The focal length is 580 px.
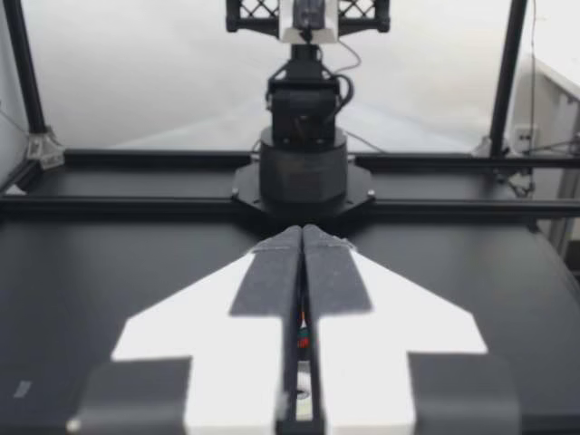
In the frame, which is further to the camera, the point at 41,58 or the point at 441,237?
the point at 41,58

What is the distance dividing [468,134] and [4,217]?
756 millimetres

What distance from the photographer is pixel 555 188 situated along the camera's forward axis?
3.903 ft

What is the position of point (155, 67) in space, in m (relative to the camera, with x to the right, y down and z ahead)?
(-0.255, -0.246, 0.965)

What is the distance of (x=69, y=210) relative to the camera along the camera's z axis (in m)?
0.819

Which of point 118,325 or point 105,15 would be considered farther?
point 105,15

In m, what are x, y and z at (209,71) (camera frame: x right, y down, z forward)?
(-0.164, -0.241, 0.970)

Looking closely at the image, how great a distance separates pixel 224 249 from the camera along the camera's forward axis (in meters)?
0.730

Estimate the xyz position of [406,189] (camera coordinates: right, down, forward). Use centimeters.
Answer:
(15.0, -3.7, 88.1)

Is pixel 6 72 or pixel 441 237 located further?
pixel 6 72

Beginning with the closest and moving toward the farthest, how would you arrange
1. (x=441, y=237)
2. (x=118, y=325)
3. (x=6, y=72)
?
(x=118, y=325), (x=441, y=237), (x=6, y=72)

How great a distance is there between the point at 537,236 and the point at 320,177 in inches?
11.65

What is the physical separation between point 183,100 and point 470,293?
597 millimetres

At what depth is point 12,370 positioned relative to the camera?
538 mm

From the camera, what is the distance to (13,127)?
90.3 centimetres

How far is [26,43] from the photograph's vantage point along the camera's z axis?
88.8 centimetres

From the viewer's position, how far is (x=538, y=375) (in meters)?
0.529

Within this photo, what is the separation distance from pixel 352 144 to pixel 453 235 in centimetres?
33.9

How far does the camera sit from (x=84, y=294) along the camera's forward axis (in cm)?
64.6

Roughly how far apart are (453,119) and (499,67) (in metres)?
0.125

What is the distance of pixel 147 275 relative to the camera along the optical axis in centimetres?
67.8

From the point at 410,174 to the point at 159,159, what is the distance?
0.415 meters

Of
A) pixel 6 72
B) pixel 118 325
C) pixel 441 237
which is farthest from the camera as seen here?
pixel 6 72
